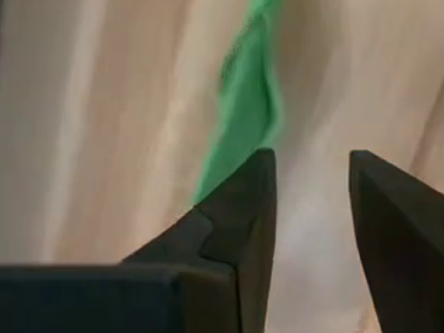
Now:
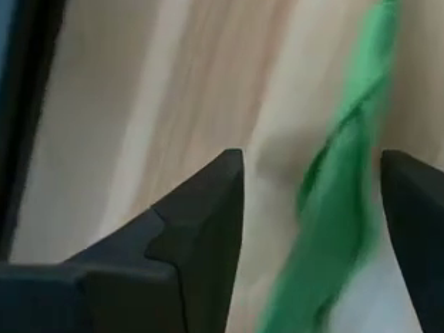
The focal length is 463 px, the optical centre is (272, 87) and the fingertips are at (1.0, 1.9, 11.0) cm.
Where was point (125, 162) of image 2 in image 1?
[76, 74]
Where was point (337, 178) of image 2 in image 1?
[248, 70]
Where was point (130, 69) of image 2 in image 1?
out of view
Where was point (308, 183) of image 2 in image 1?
[226, 75]
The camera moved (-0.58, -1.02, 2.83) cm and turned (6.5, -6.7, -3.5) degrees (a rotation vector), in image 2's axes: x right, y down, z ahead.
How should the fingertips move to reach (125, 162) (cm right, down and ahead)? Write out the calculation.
In image 1: (76, 74)
Lens distortion: small
With the camera's turn undone = (76, 74) rotated by (-6.5, 6.7, 3.5) degrees = (136, 116)
Parallax in y = 116 − 162 = -46 px
Pixels from centre = 116 − 87 = 29 px
Depth = (focal length × move down − pixels from centre × move ahead) / parallax = (463 × (-1.02) − 29 × 2.83) / (-46) = (-472.26 − 82.07) / (-46) = -554.33 / (-46) = 12.1 cm
Right of the camera = (x − centre x) × depth / focal length = (125 − 272) × 12.1 / 463 = -3.8 cm
Down from the camera = (y − centre y) × depth / focal length = (162 − 87) × 12.1 / 463 = 2.0 cm
From the fingertips = (right, down, depth) − fingertips = (-3.8, 2.0, 12.1) − (1.0, 1.9, 11.0) = (-4.8, 0.1, 1.1) cm
Is that point where the fingertips would close? maybe
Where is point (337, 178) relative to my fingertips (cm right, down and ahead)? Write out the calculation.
In image 1: (248, 70)
Lens distortion: small
With the camera's turn undone = (248, 70) rotated by (-6.5, 6.7, 3.5) degrees = (302, 123)
Parallax in y = 123 − 178 = -55 px
Pixels from centre = 123 − 87 = 36 px
Depth = (focal length × move down − pixels from centre × move ahead) / parallax = (463 × (-1.02) − 36 × 2.83) / (-55) = (-472.26 − 101.88) / (-55) = -574.14 / (-55) = 10.4 cm
Right of the camera = (x − centre x) × depth / focal length = (337 − 272) × 10.4 / 463 = 1.5 cm
Down from the camera = (y − centre y) × depth / focal length = (178 − 87) × 10.4 / 463 = 2.0 cm
From the fingertips = (right, down, depth) − fingertips = (1.5, 2.0, 10.4) − (1.0, 1.9, 11.0) = (0.5, 0.1, -0.6) cm
Is that point where the fingertips would close? yes
